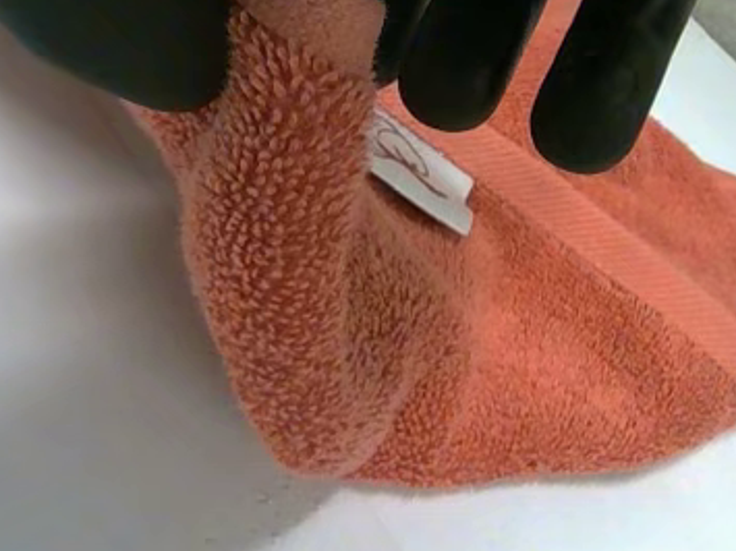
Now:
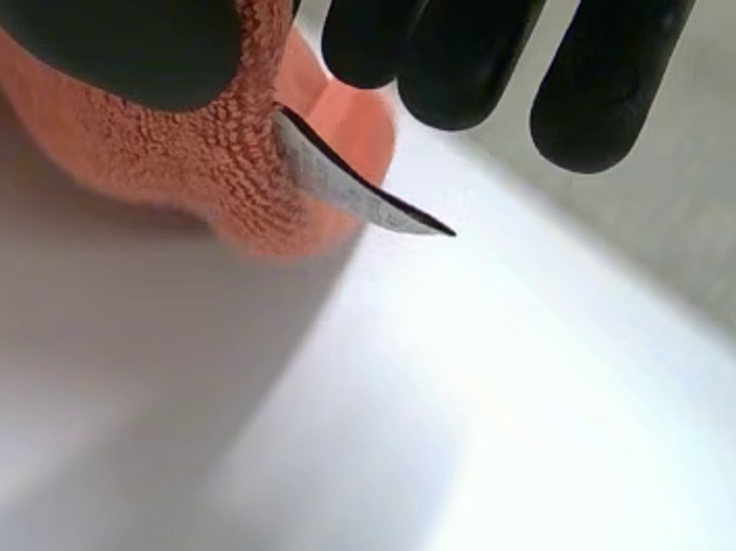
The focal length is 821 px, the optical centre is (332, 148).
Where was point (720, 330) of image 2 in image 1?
out of view
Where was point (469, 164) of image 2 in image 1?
out of view
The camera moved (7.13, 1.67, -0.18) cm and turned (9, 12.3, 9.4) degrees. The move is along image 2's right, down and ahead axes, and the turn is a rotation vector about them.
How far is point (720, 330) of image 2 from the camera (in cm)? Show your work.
Same point in image 1: out of view, so can't triangulate
Depth ≈ 60.8 cm
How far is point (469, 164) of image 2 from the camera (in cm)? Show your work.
Same point in image 1: out of view, so can't triangulate
Depth ≈ 61.9 cm
